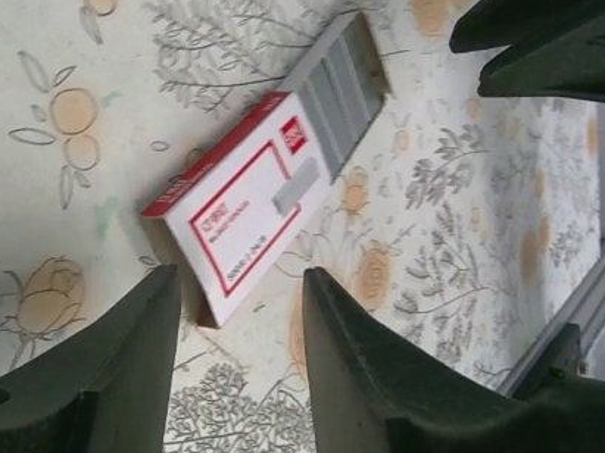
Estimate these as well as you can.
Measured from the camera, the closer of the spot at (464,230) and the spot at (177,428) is the spot at (177,428).
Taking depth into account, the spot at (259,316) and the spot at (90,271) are 2.7 inches apart.
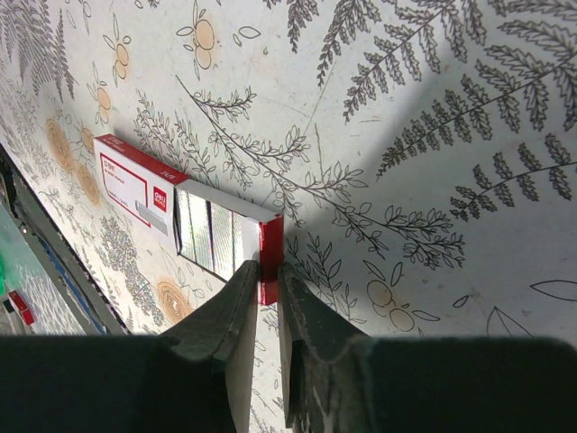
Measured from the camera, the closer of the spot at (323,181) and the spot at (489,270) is the spot at (489,270).
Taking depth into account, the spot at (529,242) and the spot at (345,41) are 2.6 inches apart.
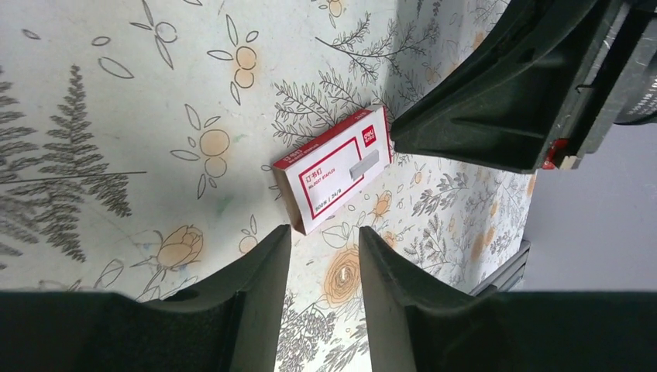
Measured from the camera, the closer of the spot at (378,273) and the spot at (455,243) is the spot at (378,273).
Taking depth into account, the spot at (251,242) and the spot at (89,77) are 3.5 inches apart.
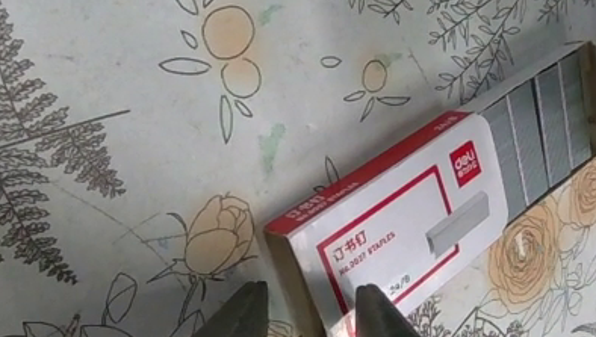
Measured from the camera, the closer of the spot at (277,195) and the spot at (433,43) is the spot at (277,195).
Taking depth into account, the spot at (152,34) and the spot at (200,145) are 1.0 inches apart.
